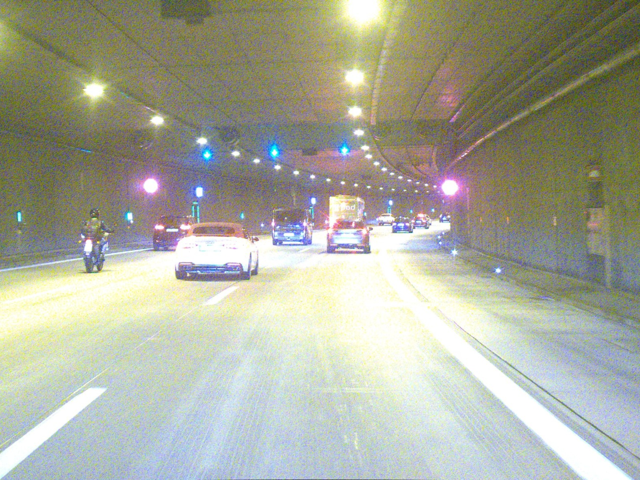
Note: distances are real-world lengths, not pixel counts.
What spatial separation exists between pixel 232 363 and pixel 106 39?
13.7m

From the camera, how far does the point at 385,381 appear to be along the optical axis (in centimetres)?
1300

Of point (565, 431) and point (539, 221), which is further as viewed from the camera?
point (539, 221)

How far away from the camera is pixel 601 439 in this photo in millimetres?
9645

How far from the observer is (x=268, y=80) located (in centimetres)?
3581

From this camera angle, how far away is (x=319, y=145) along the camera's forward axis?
70.8 m

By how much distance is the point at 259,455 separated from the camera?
349 inches

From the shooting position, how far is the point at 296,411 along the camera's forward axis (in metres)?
10.9

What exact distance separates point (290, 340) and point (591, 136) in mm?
13441

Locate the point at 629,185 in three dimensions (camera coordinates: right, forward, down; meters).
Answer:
(5.58, 24.78, -0.98)

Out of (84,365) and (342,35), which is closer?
(84,365)

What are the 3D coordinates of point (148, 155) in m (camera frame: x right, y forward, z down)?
(-8.64, 68.85, -4.22)

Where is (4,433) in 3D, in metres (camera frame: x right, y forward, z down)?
(-2.22, 9.65, 1.35)

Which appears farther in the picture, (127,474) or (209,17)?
(209,17)

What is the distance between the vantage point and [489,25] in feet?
86.9

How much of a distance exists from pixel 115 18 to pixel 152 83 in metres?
11.6

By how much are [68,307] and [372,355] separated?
8955 millimetres

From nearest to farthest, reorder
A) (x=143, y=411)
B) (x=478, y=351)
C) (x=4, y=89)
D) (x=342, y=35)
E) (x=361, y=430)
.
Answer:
(x=361, y=430)
(x=143, y=411)
(x=478, y=351)
(x=342, y=35)
(x=4, y=89)

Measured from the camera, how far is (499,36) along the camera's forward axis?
92.1 ft

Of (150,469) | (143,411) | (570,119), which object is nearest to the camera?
(150,469)

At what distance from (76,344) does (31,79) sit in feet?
60.9

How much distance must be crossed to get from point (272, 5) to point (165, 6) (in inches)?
72.2

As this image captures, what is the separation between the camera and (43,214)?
48.2 metres
